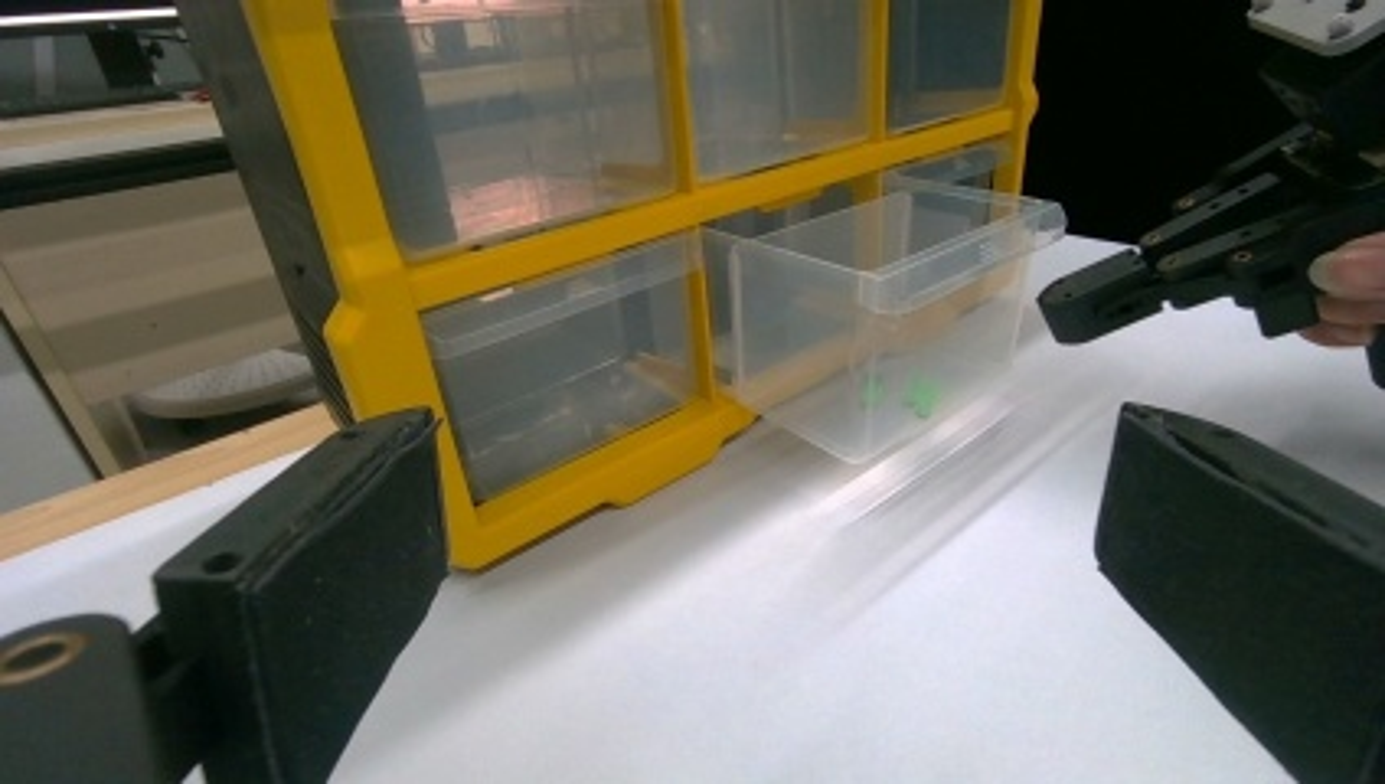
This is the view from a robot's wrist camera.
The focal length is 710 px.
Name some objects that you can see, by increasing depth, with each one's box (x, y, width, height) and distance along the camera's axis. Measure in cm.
yellow drawer cabinet: [180, 0, 859, 568]; 24.0 cm
small green object: [859, 372, 26, 36]; 26.6 cm
small green object: [905, 376, 32, 42]; 29.2 cm

